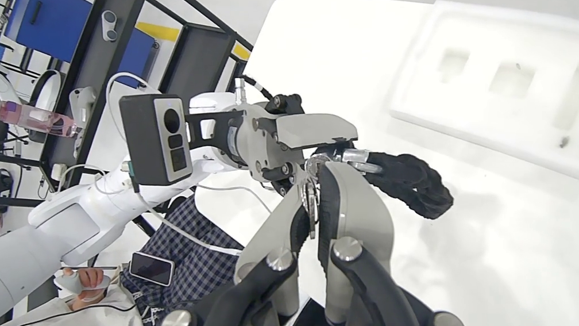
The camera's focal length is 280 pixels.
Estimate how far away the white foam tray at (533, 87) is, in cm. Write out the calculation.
True size: about 20.9 cm
Opposite edges: (495, 149), (536, 13)
Size in the image = sqrt((536 - 495)^2 + (149 - 13)^2) = 142 px
Depth = focal length * true size / size in the image = 280 * 20.9 / 142 = 41.2 cm
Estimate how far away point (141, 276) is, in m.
0.802
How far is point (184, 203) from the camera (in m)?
0.828
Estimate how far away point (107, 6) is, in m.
0.882
